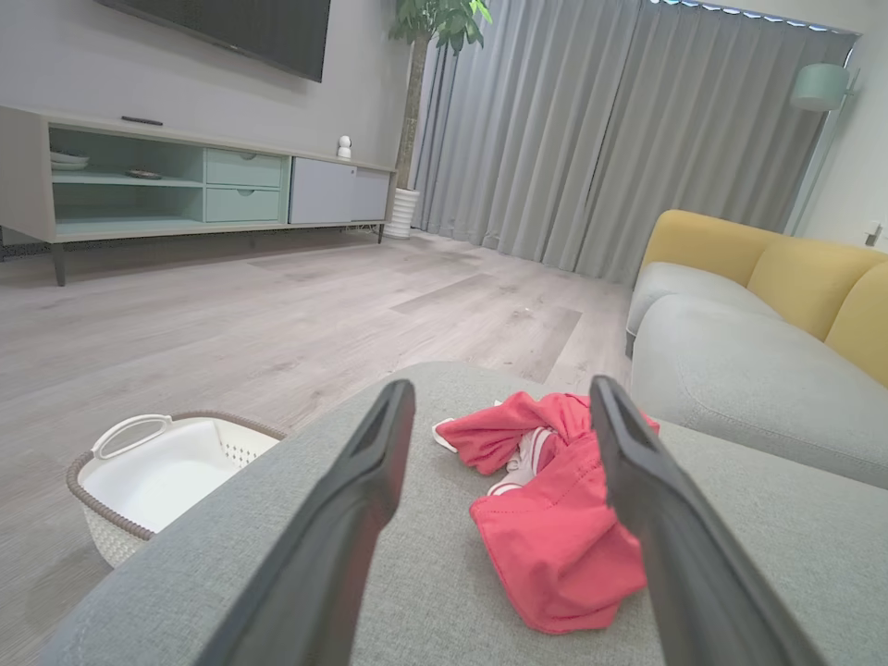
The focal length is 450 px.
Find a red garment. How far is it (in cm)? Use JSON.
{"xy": [566, 556], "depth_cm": 24.7}
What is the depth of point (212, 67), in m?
1.97
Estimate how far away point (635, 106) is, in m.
3.42
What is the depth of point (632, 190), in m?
3.59
